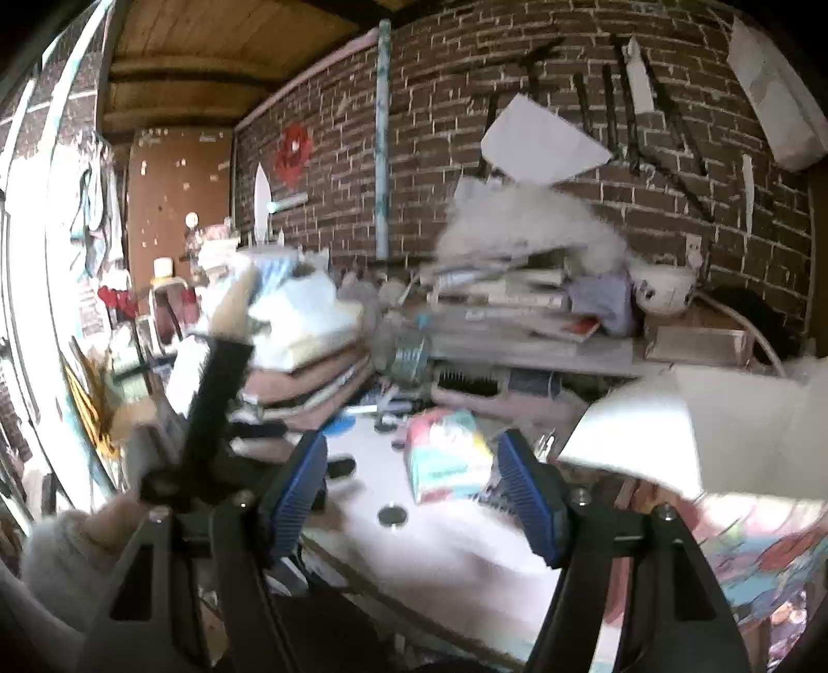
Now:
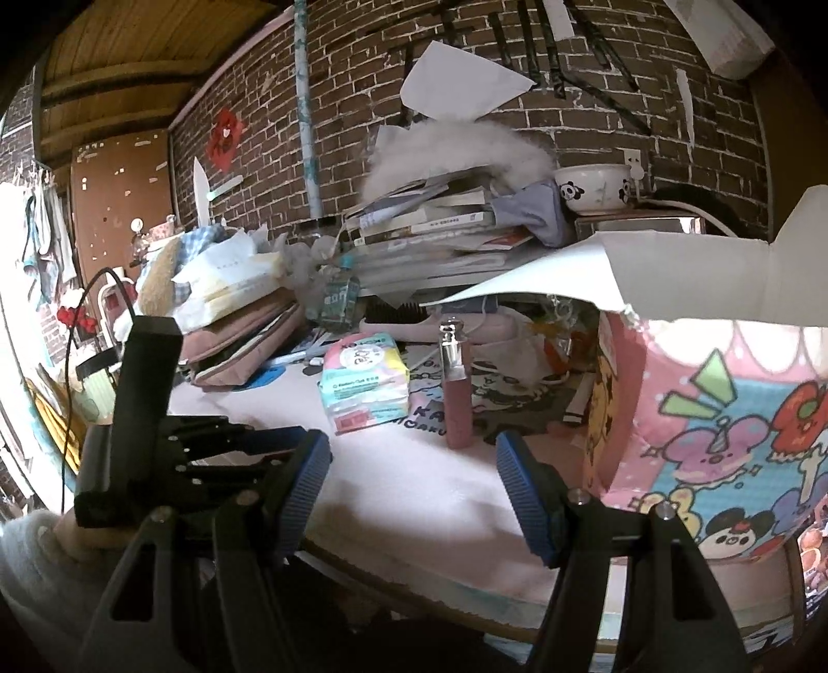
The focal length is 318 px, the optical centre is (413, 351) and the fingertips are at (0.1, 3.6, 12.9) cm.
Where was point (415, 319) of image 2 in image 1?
[487, 392]
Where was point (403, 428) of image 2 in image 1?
[477, 504]
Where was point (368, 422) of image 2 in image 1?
[447, 496]
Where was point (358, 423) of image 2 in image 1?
[439, 496]
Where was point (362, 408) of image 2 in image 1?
[448, 486]
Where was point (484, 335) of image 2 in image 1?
[549, 420]
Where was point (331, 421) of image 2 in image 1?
[416, 492]
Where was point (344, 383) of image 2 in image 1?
[439, 467]
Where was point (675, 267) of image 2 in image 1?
[725, 402]
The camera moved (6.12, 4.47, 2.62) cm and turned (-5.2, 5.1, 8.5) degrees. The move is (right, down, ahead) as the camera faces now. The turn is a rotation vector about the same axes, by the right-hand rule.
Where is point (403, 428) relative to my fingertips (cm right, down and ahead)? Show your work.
Match in image 1: (477, 504)
Lens distortion: too large to triangulate
Estimated depth ≈ 25.2 cm
Right of the camera ≈ -0.8 cm
Down from the camera ≈ 6.3 cm
Offset = (right, down, depth) − fingertips = (-0.8, 6.3, 25.2) − (0.1, 3.6, 12.9) = (-0.9, 2.7, 12.3) cm
Between the fingers? no
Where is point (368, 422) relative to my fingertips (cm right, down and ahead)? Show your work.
Match in image 1: (447, 496)
Lens distortion: too large to triangulate
Estimated depth ≈ 25.1 cm
Right of the camera ≈ -3.7 cm
Down from the camera ≈ 5.8 cm
Offset = (right, down, depth) − fingertips = (-3.7, 5.8, 25.1) − (0.1, 3.6, 12.9) = (-3.8, 2.2, 12.2) cm
Between the fingers? no
